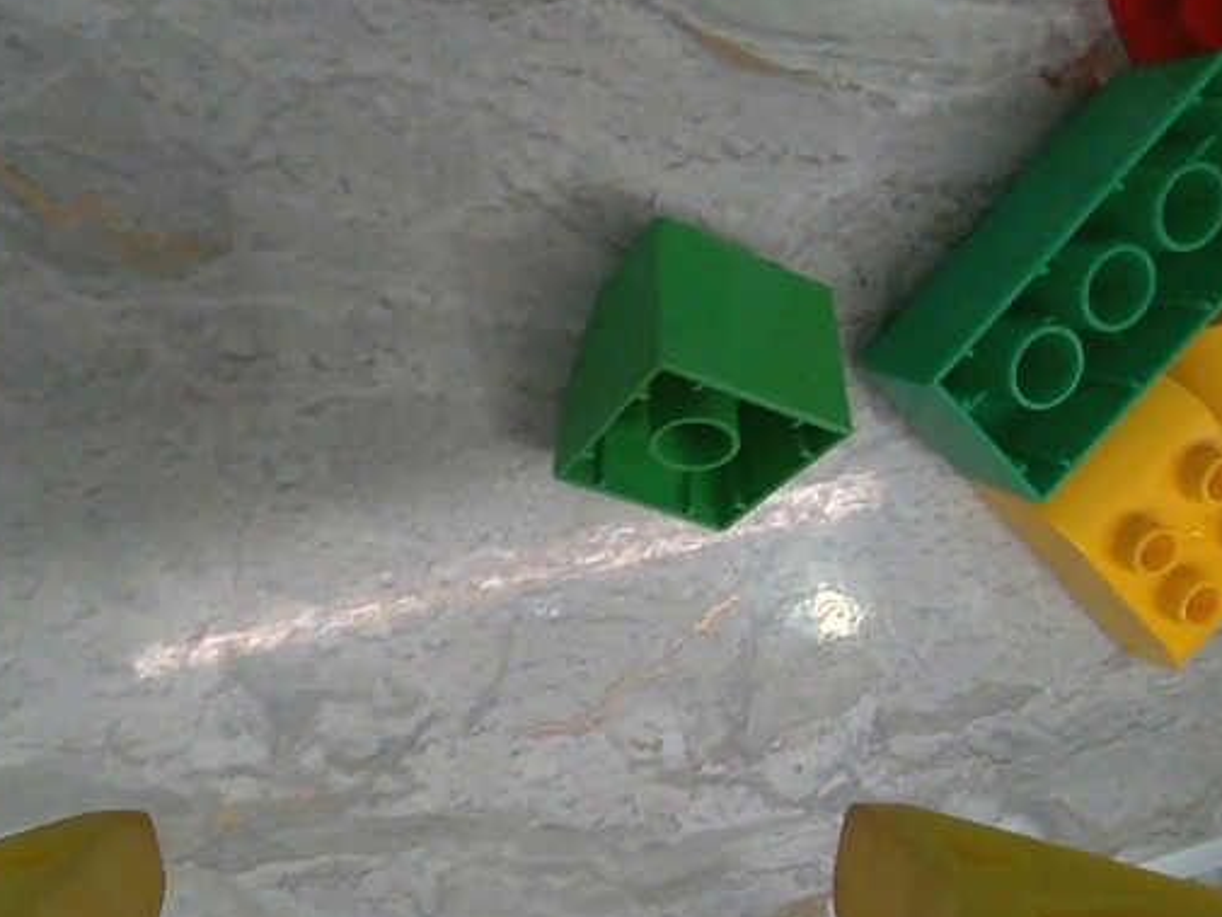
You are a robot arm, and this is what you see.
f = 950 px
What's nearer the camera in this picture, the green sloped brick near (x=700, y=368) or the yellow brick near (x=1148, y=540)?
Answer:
the green sloped brick
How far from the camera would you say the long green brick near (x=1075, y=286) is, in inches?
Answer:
5.6 inches
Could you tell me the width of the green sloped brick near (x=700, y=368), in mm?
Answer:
43 millimeters
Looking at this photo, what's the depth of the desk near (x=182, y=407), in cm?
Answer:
14.3 centimeters
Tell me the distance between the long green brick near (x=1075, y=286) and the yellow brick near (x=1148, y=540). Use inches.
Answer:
1.9 inches
